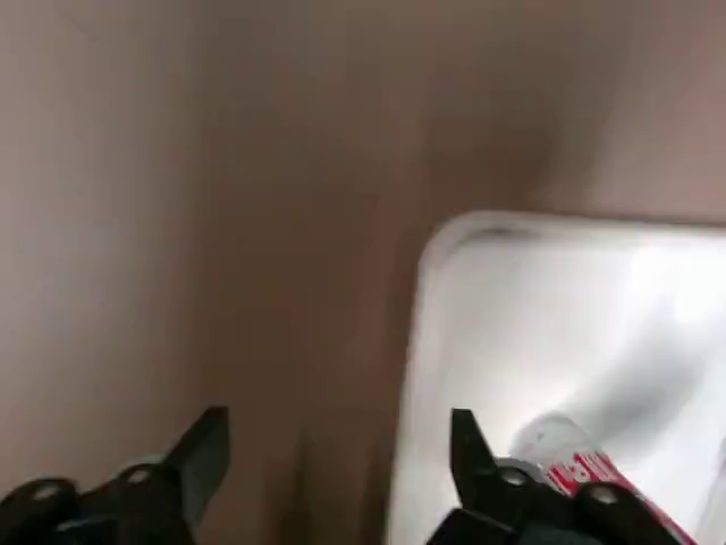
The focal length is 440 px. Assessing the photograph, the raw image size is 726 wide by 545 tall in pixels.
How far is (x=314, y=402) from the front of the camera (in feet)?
0.78

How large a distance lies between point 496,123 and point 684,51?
0.10 m

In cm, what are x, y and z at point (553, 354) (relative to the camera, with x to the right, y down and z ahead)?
(10.6, 4.3, 24.6)

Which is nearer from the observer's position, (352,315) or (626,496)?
(626,496)

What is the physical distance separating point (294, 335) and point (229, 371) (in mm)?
38

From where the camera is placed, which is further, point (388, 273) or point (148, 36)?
point (388, 273)

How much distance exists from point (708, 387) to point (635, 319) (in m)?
0.08

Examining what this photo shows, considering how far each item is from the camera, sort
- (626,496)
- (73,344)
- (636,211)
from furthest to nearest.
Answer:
(636,211)
(73,344)
(626,496)

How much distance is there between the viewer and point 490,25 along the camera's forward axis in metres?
0.19

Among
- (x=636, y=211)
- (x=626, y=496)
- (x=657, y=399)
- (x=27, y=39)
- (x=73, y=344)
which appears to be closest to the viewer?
(x=626, y=496)

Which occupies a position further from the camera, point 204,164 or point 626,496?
point 204,164

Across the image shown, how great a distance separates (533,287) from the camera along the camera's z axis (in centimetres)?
23.1

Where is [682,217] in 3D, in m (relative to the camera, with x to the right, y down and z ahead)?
(0.171, -0.033, 0.235)

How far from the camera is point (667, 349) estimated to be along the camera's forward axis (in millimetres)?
257

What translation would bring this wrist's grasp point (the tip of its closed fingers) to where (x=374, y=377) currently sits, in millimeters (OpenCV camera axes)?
(14, 2, 81)

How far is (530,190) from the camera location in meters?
0.22

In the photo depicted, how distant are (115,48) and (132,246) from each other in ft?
0.27

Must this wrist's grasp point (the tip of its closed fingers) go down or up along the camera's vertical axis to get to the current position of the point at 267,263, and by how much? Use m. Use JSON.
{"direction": "up", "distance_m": 0.058}

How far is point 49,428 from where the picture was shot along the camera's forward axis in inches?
8.59

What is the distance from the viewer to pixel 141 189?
191 mm

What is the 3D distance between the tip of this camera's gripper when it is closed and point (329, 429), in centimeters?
9.4

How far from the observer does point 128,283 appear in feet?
0.66

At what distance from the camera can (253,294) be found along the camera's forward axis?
0.21 m

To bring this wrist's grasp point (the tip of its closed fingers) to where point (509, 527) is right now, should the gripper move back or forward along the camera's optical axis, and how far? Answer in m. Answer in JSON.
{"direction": "back", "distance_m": 0.078}

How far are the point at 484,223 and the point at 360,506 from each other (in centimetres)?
18.1

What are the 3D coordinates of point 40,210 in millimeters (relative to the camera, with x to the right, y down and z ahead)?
(-139, -29, 187)

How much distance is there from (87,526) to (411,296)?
0.16 meters
